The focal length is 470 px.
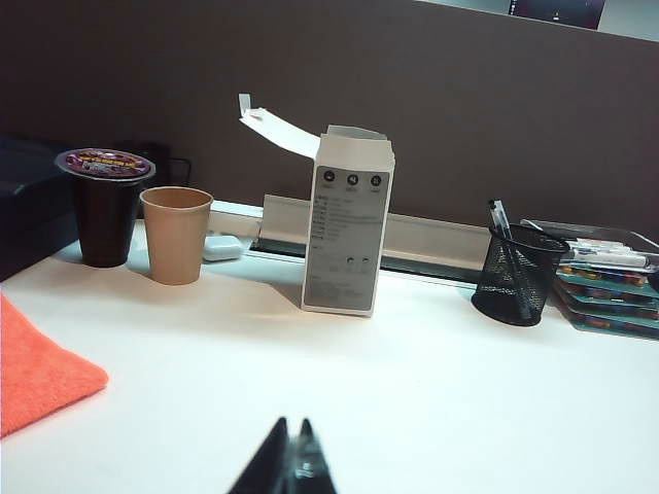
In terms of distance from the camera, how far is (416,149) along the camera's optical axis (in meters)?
0.704

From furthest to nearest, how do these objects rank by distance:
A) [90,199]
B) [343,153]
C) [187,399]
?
[90,199] → [343,153] → [187,399]

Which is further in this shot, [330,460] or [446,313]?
[446,313]

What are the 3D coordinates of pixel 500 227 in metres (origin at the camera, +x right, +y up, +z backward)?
(0.196, 0.025, -0.565)

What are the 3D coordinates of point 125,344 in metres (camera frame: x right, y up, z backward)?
(-0.186, -0.084, -0.409)

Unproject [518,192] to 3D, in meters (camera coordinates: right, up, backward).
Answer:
(0.277, 0.085, -0.722)

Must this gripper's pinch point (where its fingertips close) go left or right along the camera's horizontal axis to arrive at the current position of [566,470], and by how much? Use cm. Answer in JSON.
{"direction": "right", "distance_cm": 17.8}

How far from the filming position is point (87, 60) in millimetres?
676

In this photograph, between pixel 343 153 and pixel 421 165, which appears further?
pixel 421 165

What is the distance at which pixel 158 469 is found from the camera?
29.7 cm

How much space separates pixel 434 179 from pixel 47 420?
574 mm

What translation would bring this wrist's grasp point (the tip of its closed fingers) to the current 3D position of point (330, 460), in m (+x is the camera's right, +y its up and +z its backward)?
(0.004, -0.109, -0.230)

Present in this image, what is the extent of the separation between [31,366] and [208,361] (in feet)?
0.425

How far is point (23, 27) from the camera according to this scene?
2.166 ft

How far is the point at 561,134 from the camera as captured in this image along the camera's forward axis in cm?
68.5

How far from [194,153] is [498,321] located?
0.504 meters

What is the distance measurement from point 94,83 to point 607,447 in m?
0.766

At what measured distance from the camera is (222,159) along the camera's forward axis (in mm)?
726

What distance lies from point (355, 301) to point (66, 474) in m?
0.299

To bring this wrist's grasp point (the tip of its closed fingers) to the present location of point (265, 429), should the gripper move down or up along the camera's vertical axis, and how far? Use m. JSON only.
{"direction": "down", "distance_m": 0.094}

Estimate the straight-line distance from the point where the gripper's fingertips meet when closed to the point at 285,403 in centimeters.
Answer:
28.8

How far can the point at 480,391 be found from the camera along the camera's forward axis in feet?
1.383

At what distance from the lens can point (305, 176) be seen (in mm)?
731

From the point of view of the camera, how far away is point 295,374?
40.5cm

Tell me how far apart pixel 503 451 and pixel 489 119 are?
0.481 meters

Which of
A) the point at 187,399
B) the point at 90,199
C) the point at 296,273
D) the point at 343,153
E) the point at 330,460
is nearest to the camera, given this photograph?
the point at 330,460
